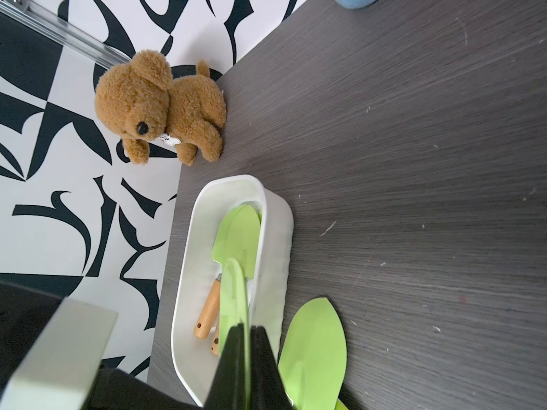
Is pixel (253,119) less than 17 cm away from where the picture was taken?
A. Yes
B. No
B
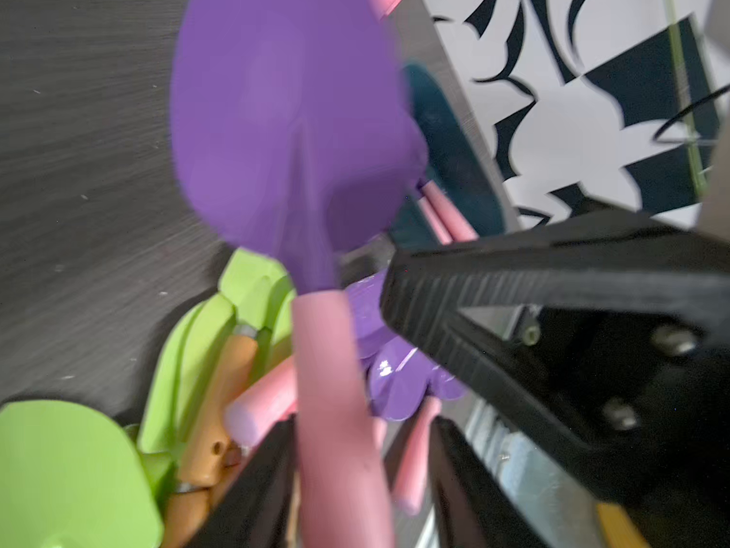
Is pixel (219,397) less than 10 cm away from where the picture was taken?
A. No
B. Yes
A
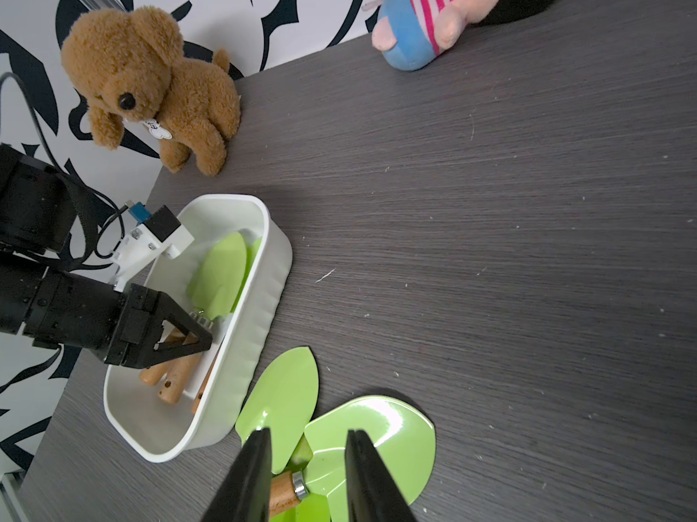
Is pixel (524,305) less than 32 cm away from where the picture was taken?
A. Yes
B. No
A
